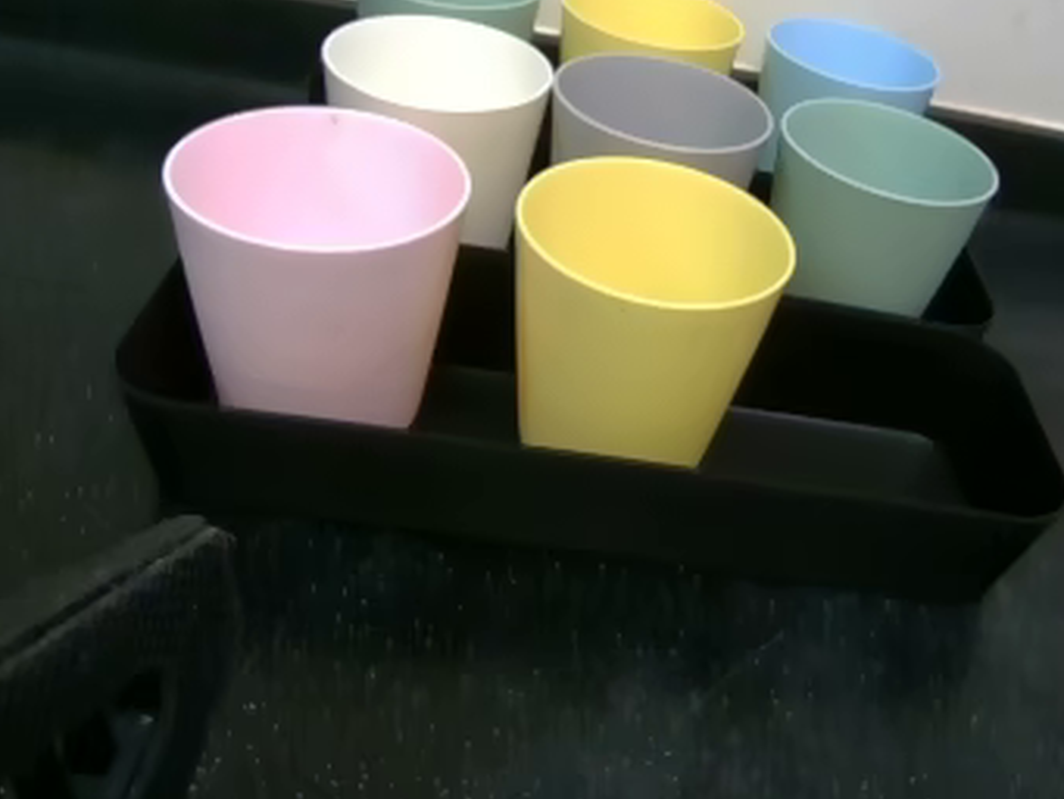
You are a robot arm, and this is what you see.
required jaw opening for the pale pink plastic cup at (319, 191)	6.6 cm
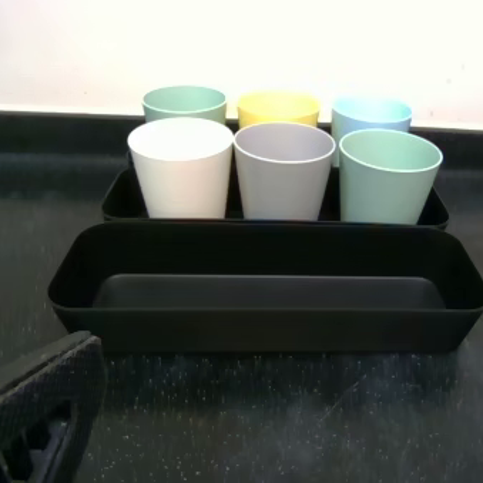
required jaw opening for the grey cup at (285, 150)	6.9 cm
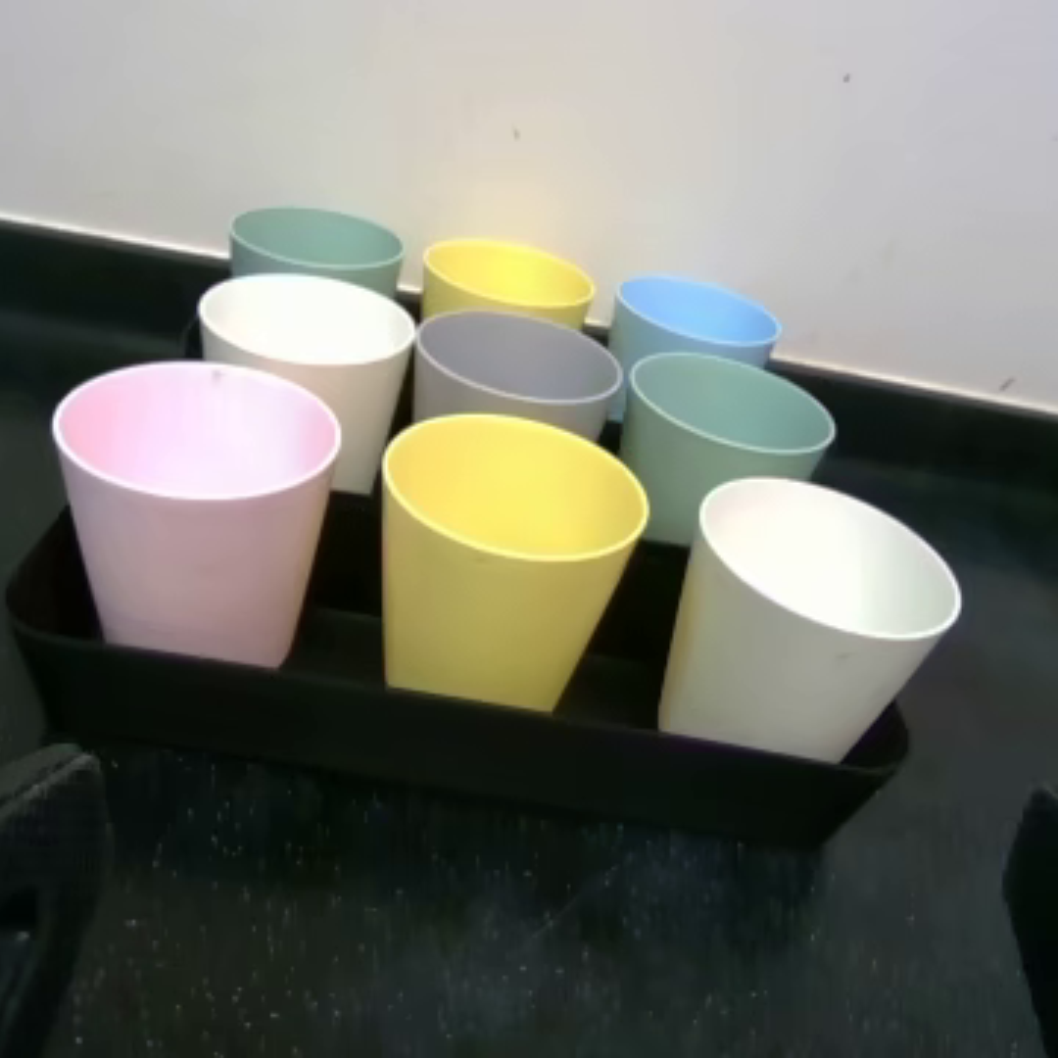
required jaw opening for the pink cup at (198, 442)	6.6 cm
